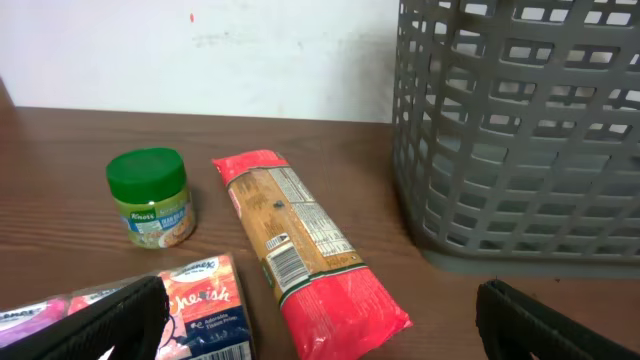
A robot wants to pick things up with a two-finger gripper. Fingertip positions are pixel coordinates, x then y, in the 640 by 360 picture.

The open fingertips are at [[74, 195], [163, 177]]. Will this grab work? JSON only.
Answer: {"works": false, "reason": "finger_hits_object"}

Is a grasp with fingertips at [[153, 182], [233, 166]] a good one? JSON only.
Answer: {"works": false, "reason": "finger_hits_object"}

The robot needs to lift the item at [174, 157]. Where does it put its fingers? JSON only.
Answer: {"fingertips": [[100, 202], [197, 179]]}

